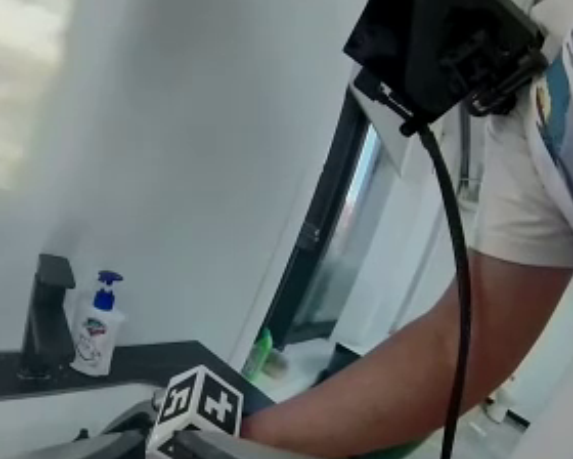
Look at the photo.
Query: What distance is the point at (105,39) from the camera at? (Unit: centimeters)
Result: Around 36.3 centimeters.
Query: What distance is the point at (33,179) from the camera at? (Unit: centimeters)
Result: Around 31.9 centimeters.
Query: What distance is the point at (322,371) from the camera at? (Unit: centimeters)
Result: Around 166.0 centimeters.
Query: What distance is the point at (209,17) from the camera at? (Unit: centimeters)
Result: Around 50.3 centimeters.
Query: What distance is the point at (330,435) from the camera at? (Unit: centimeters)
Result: Around 28.5 centimeters.
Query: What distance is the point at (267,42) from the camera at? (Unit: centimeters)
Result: Around 63.6 centimeters.
